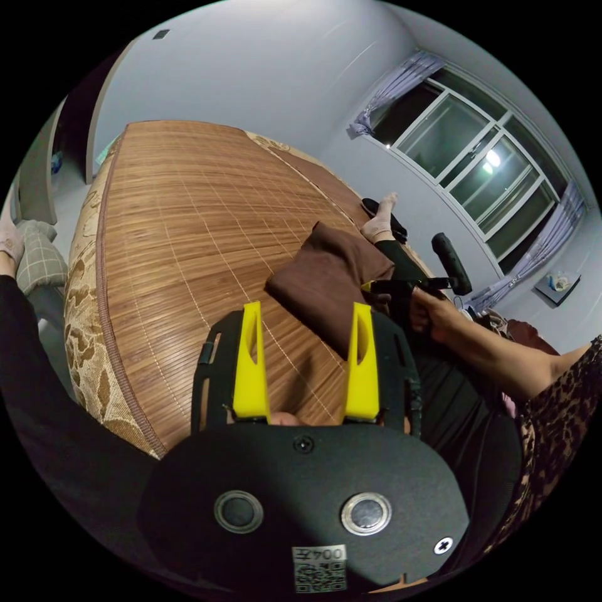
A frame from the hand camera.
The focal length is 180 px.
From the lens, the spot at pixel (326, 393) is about 24.3 cm away.
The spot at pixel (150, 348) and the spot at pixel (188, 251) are 16.3 cm apart.
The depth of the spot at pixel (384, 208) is 70.6 cm.
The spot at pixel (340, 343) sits 28.8 cm from the camera.
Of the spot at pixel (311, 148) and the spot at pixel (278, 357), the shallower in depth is the spot at pixel (278, 357).
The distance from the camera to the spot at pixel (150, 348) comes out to 14.8 cm.
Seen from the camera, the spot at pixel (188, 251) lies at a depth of 23.9 cm.
